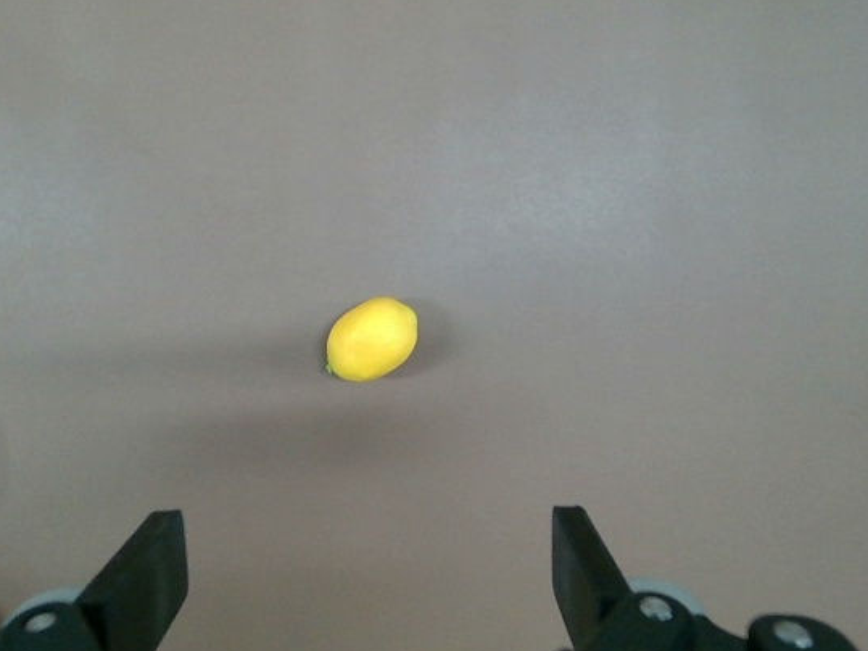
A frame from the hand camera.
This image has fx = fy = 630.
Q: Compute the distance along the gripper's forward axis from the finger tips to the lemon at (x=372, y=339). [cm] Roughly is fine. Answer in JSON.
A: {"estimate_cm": 36}
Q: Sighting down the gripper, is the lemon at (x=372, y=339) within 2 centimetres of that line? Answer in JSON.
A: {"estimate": false}
